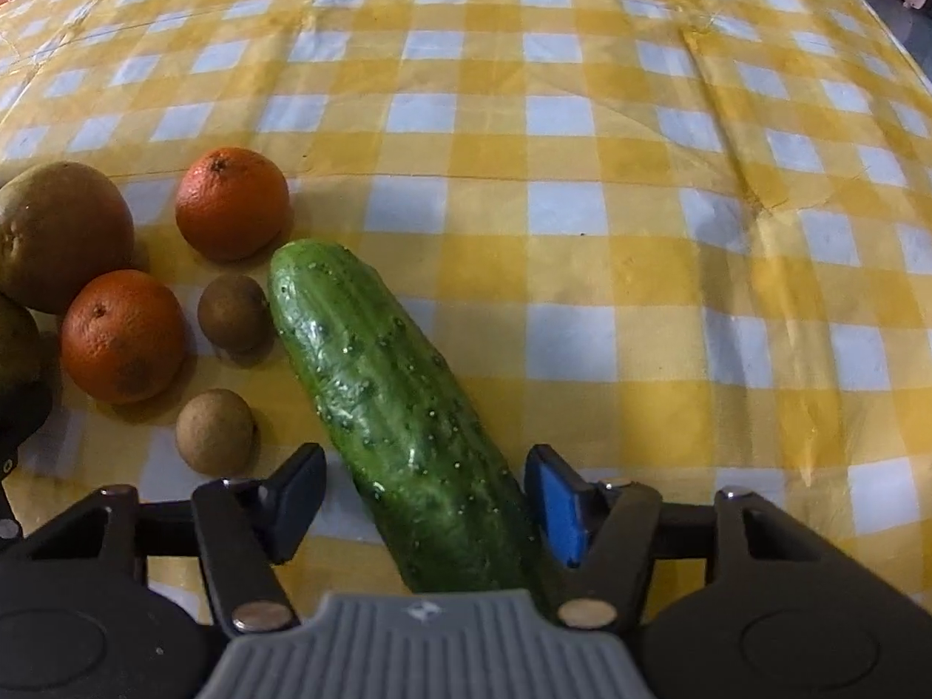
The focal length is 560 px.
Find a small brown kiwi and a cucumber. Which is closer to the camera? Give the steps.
Small brown kiwi: at (231, 311), depth ≈ 17.4 cm
Cucumber: at (448, 509), depth ≈ 12.1 cm
Depths: 12.1 < 17.4
Answer: cucumber
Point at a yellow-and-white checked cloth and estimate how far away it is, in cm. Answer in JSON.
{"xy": [691, 228], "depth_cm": 19.7}
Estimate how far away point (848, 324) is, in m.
0.175
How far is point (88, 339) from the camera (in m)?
0.156
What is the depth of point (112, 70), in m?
0.291
